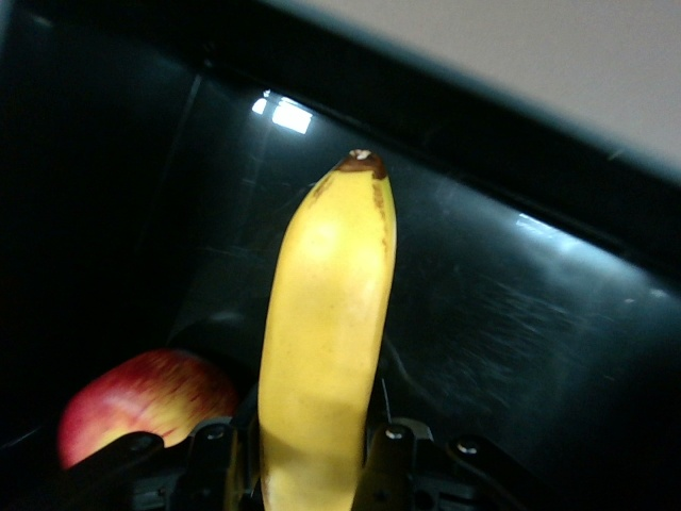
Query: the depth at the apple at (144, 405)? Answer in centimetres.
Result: 17.5 cm from the camera.
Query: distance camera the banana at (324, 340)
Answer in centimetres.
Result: It's about 11.6 cm away.
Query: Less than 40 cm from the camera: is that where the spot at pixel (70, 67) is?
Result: Yes.
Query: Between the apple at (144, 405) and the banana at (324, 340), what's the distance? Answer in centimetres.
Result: 10.8 cm or so.
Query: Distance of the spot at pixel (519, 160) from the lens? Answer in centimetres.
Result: The spot at pixel (519, 160) sits about 16.4 cm away.
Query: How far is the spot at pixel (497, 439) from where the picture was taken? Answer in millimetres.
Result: About 224 mm.
